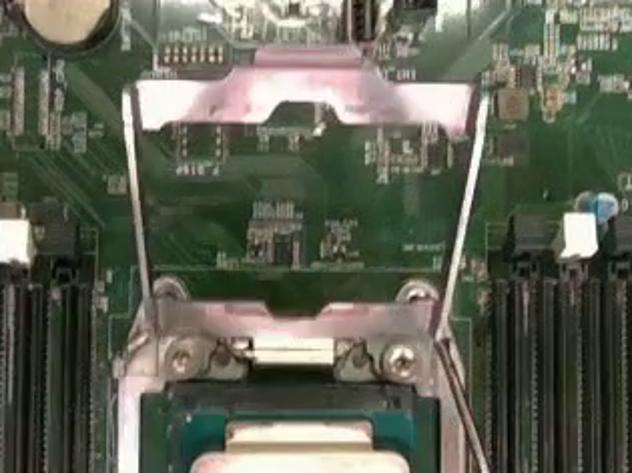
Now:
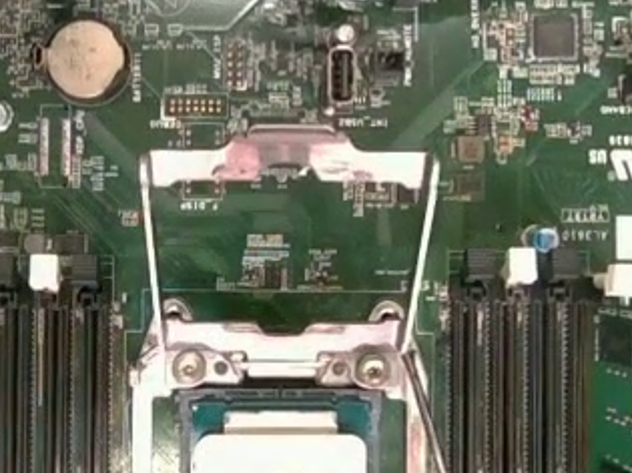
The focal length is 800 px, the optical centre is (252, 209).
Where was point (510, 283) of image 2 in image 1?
[564, 257]
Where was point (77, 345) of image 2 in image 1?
[53, 332]
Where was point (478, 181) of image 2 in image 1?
[522, 142]
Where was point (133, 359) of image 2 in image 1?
[119, 348]
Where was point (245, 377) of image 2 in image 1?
[250, 369]
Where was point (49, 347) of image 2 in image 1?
[20, 334]
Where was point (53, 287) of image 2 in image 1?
[23, 259]
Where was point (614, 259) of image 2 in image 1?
out of view
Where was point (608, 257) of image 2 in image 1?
out of view
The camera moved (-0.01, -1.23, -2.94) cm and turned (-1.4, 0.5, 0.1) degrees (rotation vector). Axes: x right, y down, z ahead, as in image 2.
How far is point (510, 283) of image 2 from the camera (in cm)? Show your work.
Same point in image 1: (564, 257)
Lens distortion: small
Without the rotation = (564, 257) rotated by (1.4, -0.5, -0.1) degrees = (556, 237)
Parallax in x = 556 − 510 = 46 px
Pixels from centre = 556 − 252 = 304 px
Depth = (focal length × move right − pixels from centre × move ahead) / parallax = (800 × (-0.01) − 304 × (-2.94)) / 46 = (-8 − (-893.76)) / 46 = 885.76 / 46 = 19.3 cm
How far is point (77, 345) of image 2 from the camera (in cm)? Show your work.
Same point in image 1: (53, 332)
Lens distortion: small
Without the rotation = (53, 332) rotated by (1.4, -0.5, -0.1) degrees = (46, 313)
Parallax in y = 313 − 345 = -32 px
Pixels from centre = 313 − 209 = 104 px
Depth = (focal length × move down − pixels from centre × move ahead) / parallax = (800 × (-1.23) − 104 × (-2.94)) / (-32) = (-984 − (-305.76)) / (-32) = -678.24 / (-32) = 21.2 cm
